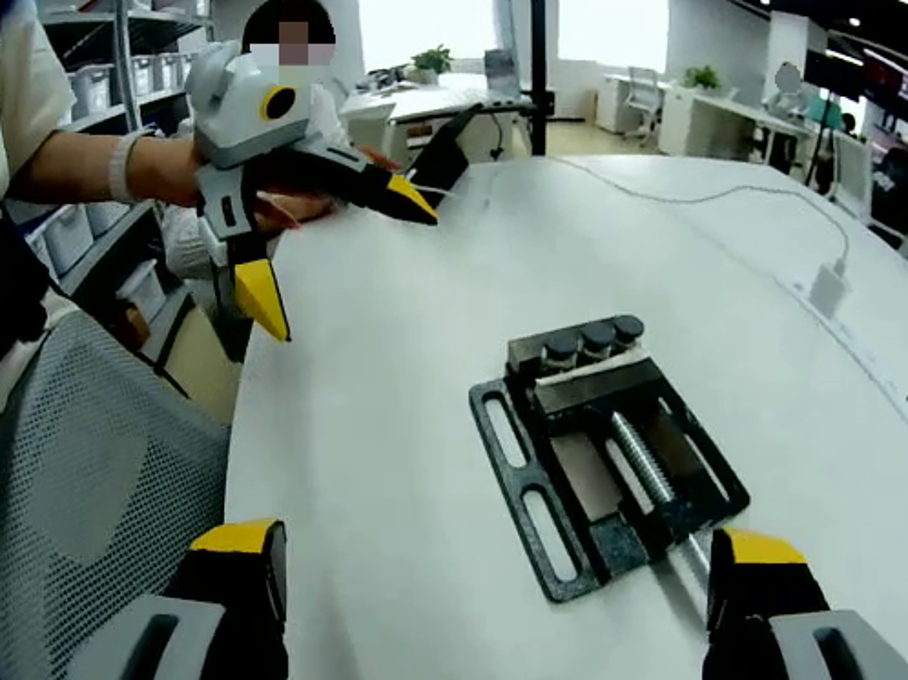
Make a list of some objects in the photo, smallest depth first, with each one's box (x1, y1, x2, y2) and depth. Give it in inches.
- metal storage shelf: [140, 283, 191, 363], 53.5 in
- white desk: [339, 75, 520, 164], 86.1 in
- green potted plant: [412, 46, 452, 84], 98.8 in
- green potted plant: [682, 66, 722, 93], 106.3 in
- white office chair: [627, 67, 662, 146], 126.2 in

